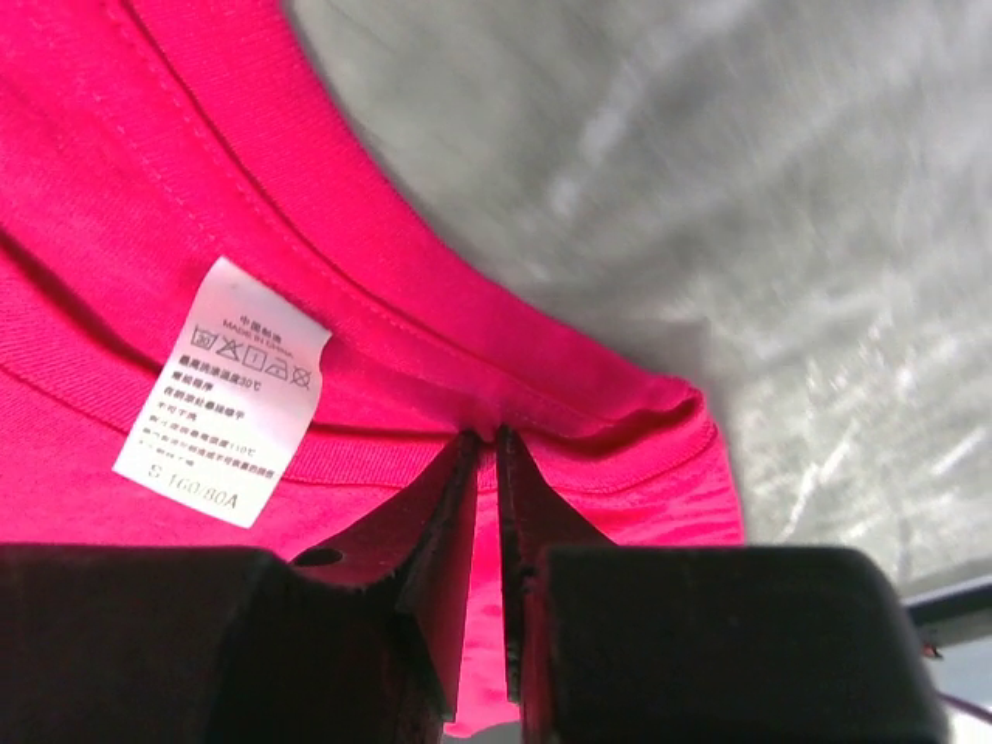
Sideways, where's the cloth located at column 174, row 138 compared to the fingertips?
Answer: That's 4.4 centimeters to the left.
Depth to the cloth located at column 174, row 138, please.
Answer: Close to 8.9 centimeters.
